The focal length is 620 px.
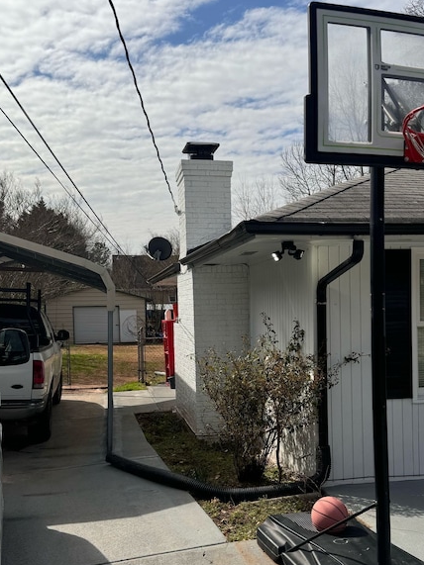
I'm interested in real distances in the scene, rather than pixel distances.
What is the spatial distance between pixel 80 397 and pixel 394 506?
396 inches

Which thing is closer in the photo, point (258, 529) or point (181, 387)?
point (258, 529)

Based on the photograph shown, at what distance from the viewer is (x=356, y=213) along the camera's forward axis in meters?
5.87

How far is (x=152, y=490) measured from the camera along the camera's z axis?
6.40m

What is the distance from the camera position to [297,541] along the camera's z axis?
4.34m

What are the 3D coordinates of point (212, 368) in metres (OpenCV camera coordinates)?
(0.01, 0.91, 6.54)

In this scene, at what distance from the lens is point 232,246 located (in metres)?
6.42

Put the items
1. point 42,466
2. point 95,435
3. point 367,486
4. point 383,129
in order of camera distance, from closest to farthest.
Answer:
1. point 383,129
2. point 367,486
3. point 42,466
4. point 95,435

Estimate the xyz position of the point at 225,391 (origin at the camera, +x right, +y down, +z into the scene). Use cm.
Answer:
(14, 111, 624)

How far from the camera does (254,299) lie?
28.8 ft

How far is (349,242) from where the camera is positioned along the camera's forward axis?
6145 mm

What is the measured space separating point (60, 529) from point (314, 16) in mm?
4498

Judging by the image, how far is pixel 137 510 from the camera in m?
5.80

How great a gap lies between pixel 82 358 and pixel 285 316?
1648 centimetres

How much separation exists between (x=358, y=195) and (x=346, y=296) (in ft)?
3.97

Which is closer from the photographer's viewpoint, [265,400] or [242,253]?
[265,400]

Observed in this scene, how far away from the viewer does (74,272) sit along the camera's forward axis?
9.32m

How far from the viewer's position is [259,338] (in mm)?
8211

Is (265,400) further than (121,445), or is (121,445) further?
(121,445)

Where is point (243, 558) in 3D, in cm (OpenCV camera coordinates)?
(23, 209, 455)

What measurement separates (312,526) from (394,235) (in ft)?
8.80

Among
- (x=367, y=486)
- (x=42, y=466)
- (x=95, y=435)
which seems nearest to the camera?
(x=367, y=486)

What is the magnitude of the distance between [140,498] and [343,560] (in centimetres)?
271
